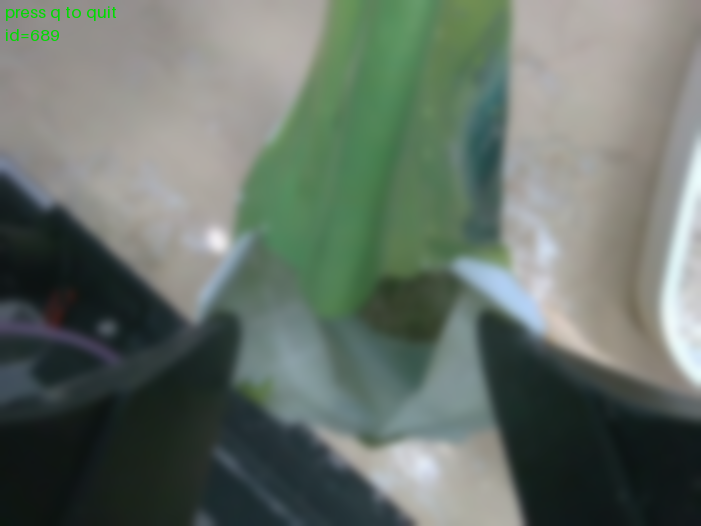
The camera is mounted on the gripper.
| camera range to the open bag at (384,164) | 10 cm |
